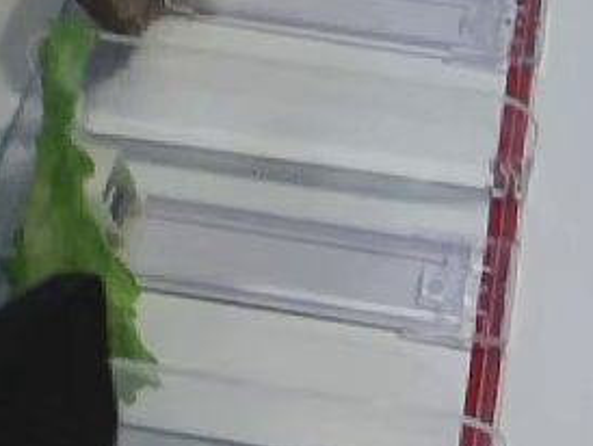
<question>What's the camera depth reading for pixel x=325, y=325? A rough figure will do. Don't use digits.</question>
<answer>Three hundred sixty-eight millimetres</answer>
<question>Which object lies further away from the lens, pixel x=561, y=273 or pixel x=156, y=42?</question>
<answer>Pixel x=156, y=42</answer>
<question>State how much farther from the camera pixel x=24, y=70 is than pixel x=583, y=438. A rough figure will do. Don't use digits.</question>
<answer>Eighty-one millimetres</answer>
<question>From this vantage point, how far off is pixel x=18, y=92? A rough figure will do. Don't use digits.</question>
<answer>Four hundred twenty-one millimetres</answer>
<question>depth from camera for pixel x=332, y=198
A rough figure will do. Don't use digits.</question>
<answer>Three hundred ninety-one millimetres</answer>
<question>How far does pixel x=561, y=273 sit from pixel x=325, y=325? A rough figure will do. Don't use digits.</question>
<answer>Eighty-five millimetres</answer>
<question>Can you estimate how far pixel x=583, y=438 is from pixel x=24, y=70? A rough figure will do. Don't use digits.</question>
<answer>Two hundred fifty millimetres</answer>
